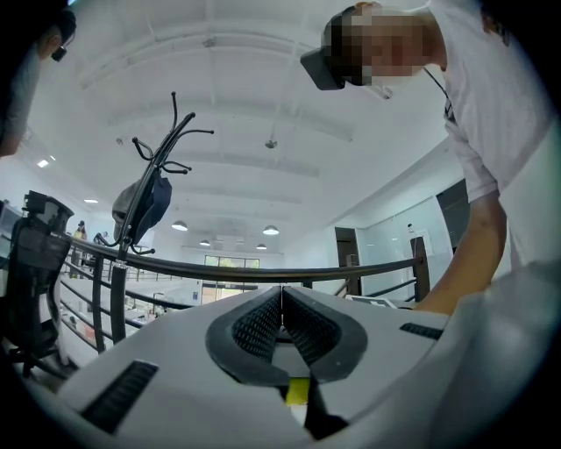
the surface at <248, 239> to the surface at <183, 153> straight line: 4.60 meters
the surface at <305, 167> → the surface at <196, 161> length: 3.32 meters
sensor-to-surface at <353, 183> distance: 2.87 meters
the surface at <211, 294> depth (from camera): 5.96 meters
